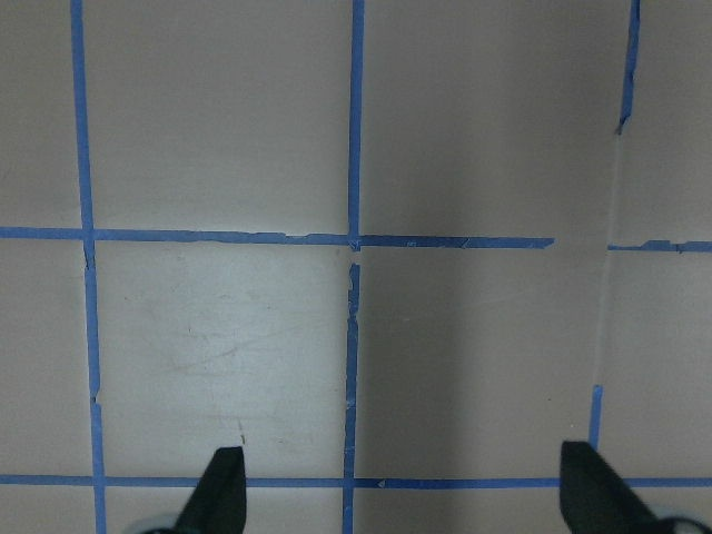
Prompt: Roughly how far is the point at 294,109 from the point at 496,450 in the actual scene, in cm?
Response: 37.8 cm.

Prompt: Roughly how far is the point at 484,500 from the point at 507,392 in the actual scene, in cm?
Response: 11.5 cm.

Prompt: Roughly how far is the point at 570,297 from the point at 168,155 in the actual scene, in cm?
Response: 39.2 cm.

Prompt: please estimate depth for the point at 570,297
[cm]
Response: 48.9 cm.

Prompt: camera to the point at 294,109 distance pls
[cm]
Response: 45.4 cm.

